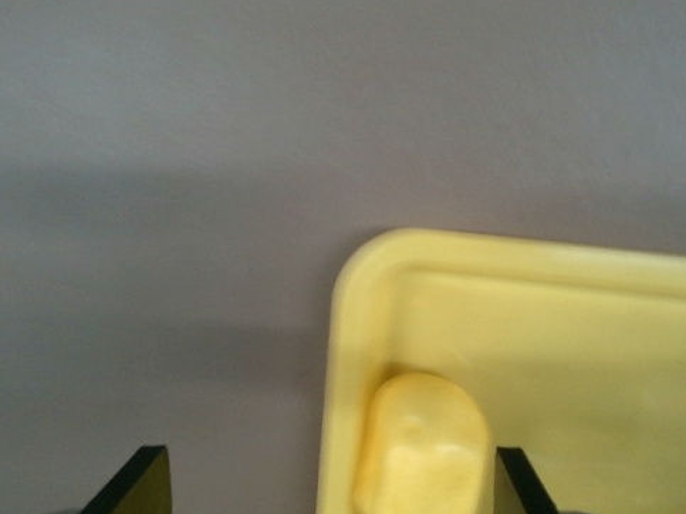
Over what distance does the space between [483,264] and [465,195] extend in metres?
0.034

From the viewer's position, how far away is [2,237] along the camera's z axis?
305 millimetres

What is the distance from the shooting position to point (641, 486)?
271 millimetres

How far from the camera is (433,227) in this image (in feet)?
0.875

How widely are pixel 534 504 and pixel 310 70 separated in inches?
8.33

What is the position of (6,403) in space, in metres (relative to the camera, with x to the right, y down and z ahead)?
(-0.195, 0.086, 0.324)

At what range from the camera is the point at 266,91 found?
0.268 metres

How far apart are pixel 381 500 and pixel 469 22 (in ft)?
0.721

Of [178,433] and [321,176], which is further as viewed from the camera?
[178,433]

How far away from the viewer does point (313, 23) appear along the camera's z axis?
0.258 meters

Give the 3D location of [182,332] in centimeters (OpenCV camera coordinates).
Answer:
(-8.6, 4.1, 29.8)

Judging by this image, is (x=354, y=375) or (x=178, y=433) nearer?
(x=354, y=375)

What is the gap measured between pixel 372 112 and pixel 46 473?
28.2 cm

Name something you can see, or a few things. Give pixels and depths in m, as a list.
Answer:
- potato (422, 467): 0.242 m

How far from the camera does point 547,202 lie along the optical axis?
255mm

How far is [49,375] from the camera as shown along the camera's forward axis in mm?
316

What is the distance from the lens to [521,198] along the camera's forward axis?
25.6 centimetres

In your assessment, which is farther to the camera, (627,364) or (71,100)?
(71,100)
